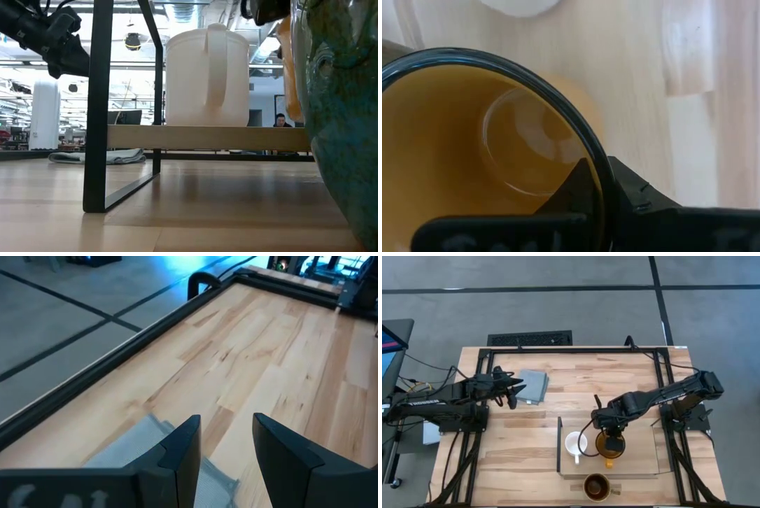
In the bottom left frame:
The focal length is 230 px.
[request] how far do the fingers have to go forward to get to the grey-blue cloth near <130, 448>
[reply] 13.2 centimetres in the pointing direction.
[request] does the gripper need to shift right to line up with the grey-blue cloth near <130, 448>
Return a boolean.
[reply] False
